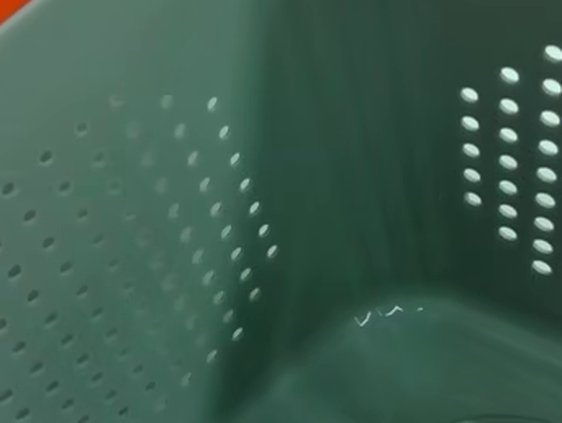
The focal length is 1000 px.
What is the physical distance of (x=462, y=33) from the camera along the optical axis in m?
0.229

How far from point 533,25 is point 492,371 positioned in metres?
0.122

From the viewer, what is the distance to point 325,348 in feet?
1.036

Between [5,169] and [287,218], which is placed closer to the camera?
[5,169]

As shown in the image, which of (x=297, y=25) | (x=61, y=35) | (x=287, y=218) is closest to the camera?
(x=61, y=35)

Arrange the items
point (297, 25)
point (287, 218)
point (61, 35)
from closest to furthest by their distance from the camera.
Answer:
point (61, 35), point (297, 25), point (287, 218)

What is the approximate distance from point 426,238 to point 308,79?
72mm

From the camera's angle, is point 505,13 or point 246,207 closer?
point 505,13

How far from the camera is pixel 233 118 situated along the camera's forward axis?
24.3cm

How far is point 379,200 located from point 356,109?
3.7 centimetres

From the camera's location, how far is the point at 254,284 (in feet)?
0.933

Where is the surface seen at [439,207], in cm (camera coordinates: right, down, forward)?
(4.4, -0.1, 28.2)

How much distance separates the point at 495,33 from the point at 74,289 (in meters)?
0.111

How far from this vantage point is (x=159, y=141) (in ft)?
0.752

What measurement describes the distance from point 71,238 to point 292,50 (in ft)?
0.224

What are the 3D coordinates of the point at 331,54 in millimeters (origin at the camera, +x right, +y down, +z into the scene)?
(12, -37, 243)

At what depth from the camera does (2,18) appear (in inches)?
7.26

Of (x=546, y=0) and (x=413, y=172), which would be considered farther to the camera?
(x=413, y=172)

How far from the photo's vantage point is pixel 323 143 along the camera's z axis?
26.4 cm

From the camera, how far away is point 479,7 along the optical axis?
221mm

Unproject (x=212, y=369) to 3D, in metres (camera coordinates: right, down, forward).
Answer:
(-0.020, 0.047, 0.291)

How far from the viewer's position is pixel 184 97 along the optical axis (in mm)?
228

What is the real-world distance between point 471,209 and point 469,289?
0.041 meters
